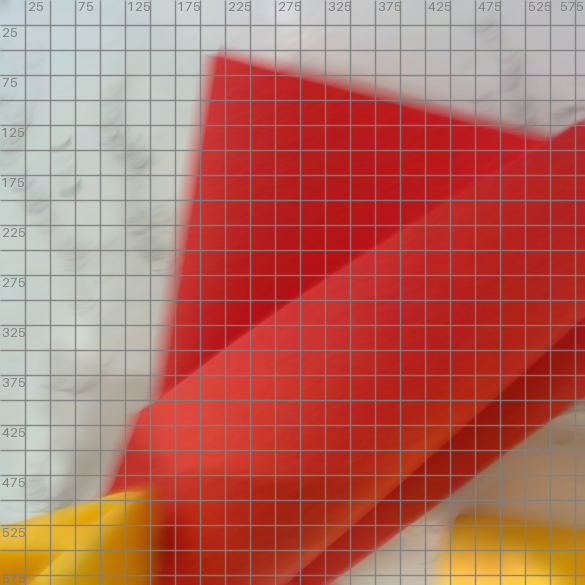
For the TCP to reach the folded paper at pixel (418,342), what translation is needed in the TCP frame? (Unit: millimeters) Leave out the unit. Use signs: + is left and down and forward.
-15, -37, -3
